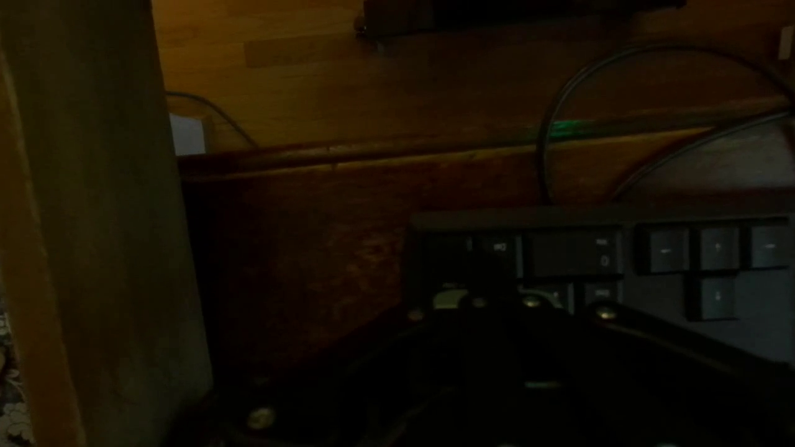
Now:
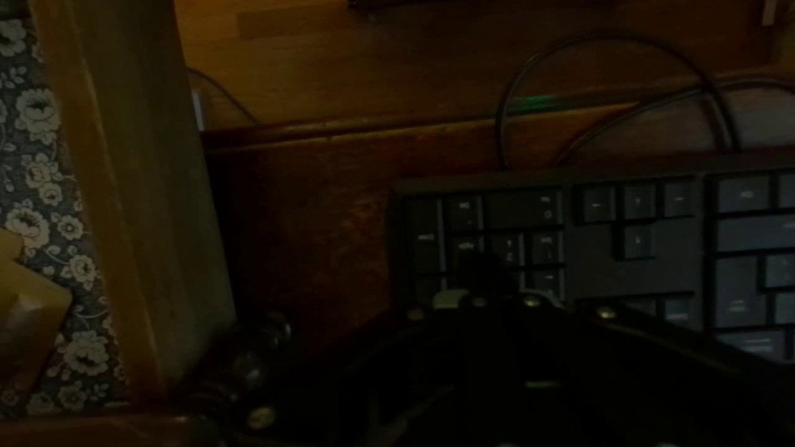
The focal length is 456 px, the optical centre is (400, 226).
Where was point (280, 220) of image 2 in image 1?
[272, 262]
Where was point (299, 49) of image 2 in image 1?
[306, 77]
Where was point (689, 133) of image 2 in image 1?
[772, 165]
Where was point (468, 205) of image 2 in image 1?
[505, 246]
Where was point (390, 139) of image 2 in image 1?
[407, 167]
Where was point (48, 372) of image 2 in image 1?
out of view
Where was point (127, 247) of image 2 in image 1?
[55, 307]
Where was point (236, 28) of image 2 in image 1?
[243, 56]
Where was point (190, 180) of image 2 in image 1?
[160, 214]
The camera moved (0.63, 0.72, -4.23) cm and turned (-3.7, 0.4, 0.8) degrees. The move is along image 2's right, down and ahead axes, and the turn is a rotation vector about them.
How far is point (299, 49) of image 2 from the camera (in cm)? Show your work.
Same point in image 1: (306, 77)
Lens distortion: small
Corrected for the turn = (306, 77) rotated by (3.7, -0.4, -0.8) degrees = (298, 45)
Shift in y = 45 − 49 = -4 px, too small to triangulate
Depth ≈ 108.5 cm
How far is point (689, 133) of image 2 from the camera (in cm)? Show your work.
Same point in image 1: (772, 165)
Lens distortion: small
Corrected for the turn = (772, 165) rotated by (3.7, -0.4, -0.8) degrees = (770, 130)
Shift in x = 770 − 689 = 81 px
Pixels from centre = 770 − 400 = 370 px
Depth = (focal length × move right − pixels from centre × move ahead) ÷ shift = (456 × 0.63 − 370 × (-4.23)) ÷ 81 = (287.28 − (-1565.1)) ÷ 81 = 1852.38 ÷ 81 = 22.9 cm
